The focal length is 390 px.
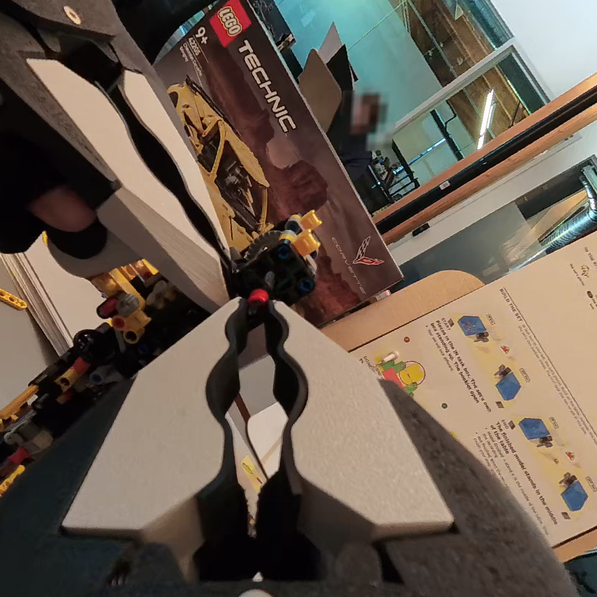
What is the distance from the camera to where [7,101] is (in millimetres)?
106

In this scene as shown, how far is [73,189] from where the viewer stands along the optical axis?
0.128 metres

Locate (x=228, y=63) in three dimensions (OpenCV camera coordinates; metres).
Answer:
(-0.085, -0.270, 0.489)

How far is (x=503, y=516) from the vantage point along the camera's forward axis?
65 mm

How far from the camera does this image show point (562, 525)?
424 millimetres

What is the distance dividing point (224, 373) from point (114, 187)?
0.070 meters

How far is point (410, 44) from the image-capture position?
13.227 ft

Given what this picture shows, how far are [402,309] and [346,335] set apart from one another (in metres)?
0.074

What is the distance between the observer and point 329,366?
0.100 meters

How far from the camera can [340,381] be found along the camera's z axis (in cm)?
9.5

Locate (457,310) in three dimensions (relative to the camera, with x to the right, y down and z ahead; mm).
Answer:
(186, 19, 487)

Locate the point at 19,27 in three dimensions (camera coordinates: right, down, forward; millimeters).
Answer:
(-82, -78, 118)

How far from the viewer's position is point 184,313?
0.553 ft

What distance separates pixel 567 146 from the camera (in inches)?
136.25

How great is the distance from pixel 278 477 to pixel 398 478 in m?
0.377

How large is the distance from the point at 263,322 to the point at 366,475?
0.080 metres
